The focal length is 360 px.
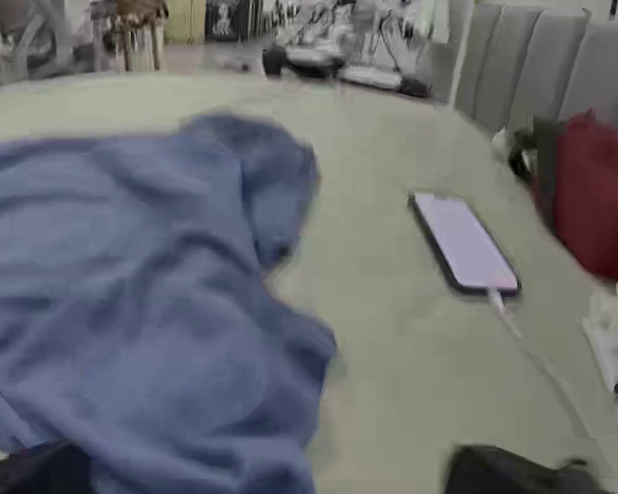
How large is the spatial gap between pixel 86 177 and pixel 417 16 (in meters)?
3.30

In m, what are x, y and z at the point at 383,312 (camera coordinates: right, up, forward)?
(0.055, -0.047, 0.258)

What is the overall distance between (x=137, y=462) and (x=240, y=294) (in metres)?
0.13

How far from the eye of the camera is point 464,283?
290mm

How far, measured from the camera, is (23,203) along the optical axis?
0.963 ft

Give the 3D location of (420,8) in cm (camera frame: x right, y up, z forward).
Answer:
(100.4, 207.2, 263.2)

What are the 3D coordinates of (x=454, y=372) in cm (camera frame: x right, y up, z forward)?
(9.9, -8.2, 22.0)

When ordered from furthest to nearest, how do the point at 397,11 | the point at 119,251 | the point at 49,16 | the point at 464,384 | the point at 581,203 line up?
the point at 397,11 → the point at 49,16 → the point at 581,203 → the point at 119,251 → the point at 464,384

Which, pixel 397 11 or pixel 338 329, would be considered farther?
pixel 397 11

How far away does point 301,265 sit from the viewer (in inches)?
11.22

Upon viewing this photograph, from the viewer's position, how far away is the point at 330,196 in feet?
1.27

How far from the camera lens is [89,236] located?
0.865 ft

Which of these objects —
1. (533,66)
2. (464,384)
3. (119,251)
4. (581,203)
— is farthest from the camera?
(533,66)

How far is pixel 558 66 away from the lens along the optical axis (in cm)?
54.9

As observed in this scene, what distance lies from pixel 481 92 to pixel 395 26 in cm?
217.0

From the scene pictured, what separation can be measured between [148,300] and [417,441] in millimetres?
188

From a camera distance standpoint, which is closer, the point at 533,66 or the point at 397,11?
the point at 533,66

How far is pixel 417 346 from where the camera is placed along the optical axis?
235mm

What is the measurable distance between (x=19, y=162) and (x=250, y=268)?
0.37 meters

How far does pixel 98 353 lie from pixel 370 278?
20.5 cm

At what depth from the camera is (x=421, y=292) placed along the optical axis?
28.3 centimetres

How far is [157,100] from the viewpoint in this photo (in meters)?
0.64

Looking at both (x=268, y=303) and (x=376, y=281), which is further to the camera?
(x=376, y=281)
